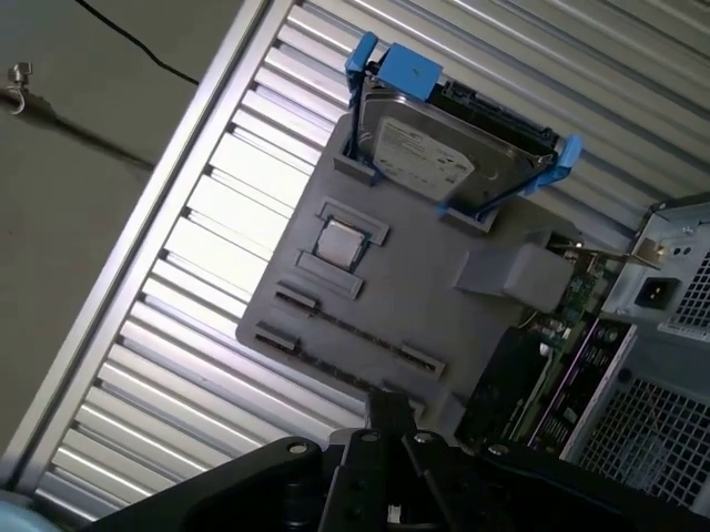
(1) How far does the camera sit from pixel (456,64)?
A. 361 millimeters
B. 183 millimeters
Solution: A.
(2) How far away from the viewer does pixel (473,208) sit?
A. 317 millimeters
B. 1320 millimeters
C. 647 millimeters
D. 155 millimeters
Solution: A.
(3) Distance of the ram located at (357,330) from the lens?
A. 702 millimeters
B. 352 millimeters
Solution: B.
